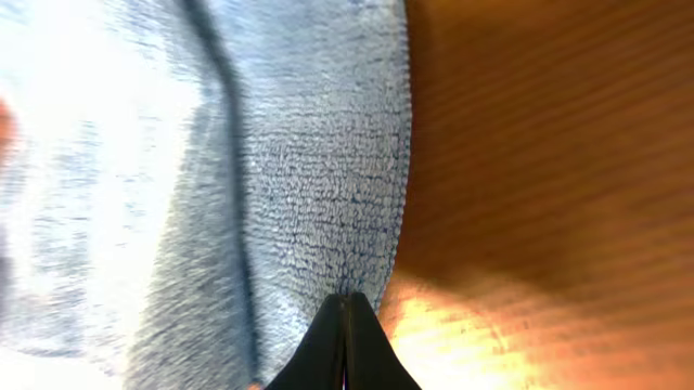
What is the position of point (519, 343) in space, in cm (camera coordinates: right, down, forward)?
(5.5, 4.7, 11.0)

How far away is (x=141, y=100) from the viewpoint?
15.7 cm

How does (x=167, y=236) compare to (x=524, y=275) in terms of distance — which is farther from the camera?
(x=167, y=236)

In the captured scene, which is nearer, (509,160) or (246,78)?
(509,160)

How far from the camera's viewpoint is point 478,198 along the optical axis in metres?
0.111

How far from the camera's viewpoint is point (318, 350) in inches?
2.50

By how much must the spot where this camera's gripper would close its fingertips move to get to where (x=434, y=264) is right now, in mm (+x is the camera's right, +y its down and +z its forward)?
(30, -11, 23)

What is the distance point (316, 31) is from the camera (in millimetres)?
123

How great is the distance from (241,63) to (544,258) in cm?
12.6

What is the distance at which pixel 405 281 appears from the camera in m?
0.121

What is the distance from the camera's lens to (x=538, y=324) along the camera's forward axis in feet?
0.353

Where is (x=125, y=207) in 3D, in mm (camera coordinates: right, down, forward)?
(-103, 7, 165)

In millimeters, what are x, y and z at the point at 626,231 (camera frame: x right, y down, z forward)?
(80, 11, 99)

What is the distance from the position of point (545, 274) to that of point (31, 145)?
0.825ft

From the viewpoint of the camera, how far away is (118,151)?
0.167 m

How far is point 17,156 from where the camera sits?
0.633 feet

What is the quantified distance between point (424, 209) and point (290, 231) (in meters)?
0.049

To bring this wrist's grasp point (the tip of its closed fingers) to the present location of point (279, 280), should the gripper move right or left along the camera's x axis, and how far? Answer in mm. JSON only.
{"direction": "left", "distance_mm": 24}

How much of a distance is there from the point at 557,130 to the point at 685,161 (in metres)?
0.032

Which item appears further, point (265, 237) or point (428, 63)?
point (265, 237)

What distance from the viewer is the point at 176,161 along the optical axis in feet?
0.492

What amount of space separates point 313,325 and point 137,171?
131 millimetres

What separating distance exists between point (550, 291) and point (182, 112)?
0.493 ft

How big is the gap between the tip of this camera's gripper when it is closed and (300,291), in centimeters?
3.6

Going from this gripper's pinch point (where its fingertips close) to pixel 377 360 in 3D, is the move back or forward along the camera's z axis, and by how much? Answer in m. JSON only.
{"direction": "back", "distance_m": 0.035}
